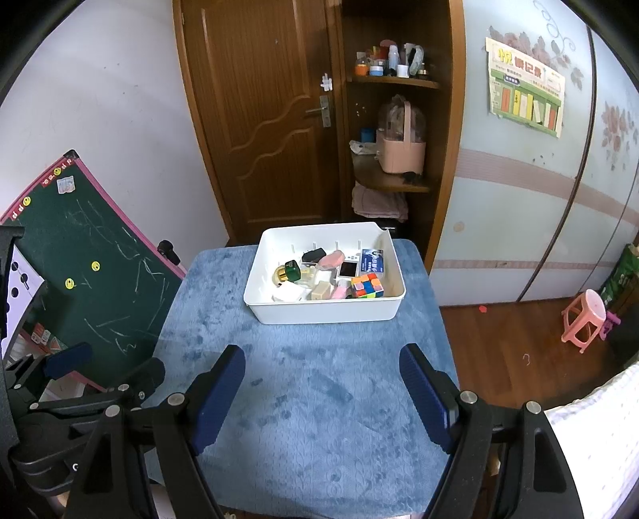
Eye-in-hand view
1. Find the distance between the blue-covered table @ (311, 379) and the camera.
17 inches
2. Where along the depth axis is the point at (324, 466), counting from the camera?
12 inches
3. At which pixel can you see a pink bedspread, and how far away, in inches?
I don't see any pink bedspread in this image.
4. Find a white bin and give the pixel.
(327, 310)
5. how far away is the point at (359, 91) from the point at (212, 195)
44 inches
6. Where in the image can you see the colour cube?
(368, 285)
